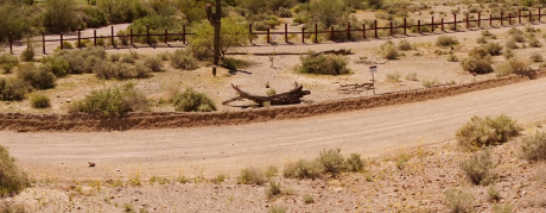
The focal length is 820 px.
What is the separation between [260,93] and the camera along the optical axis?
3284cm

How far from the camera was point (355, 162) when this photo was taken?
73.5ft

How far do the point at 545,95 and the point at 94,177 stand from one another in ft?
63.0

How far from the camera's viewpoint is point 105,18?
218ft

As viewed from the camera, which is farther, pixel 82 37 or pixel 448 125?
pixel 82 37

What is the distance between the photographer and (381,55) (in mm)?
45754

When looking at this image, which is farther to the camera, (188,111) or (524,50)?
(524,50)

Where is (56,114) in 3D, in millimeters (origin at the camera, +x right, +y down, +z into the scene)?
(-7665, 283, 28446)

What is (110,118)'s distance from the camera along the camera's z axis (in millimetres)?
28486

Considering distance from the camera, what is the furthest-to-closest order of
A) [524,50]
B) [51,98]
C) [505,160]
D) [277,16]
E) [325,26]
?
[277,16], [325,26], [524,50], [51,98], [505,160]

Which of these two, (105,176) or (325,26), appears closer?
(105,176)

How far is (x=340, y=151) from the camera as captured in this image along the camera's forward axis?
79.5 ft

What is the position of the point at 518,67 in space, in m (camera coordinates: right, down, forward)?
(10.68, -1.71, 38.34)

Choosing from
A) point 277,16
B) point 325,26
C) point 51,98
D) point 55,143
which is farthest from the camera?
point 277,16

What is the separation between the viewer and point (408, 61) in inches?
1715

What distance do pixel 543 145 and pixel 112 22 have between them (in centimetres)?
5082

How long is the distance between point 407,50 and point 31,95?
77.5 ft

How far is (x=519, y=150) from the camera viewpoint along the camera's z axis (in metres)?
22.0

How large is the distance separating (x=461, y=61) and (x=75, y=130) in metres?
20.9

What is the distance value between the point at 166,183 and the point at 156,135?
6402 millimetres

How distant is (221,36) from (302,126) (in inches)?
613

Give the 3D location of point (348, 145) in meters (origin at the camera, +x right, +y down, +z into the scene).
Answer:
(2.27, 1.21, 25.79)

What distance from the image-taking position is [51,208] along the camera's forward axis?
59.8 ft
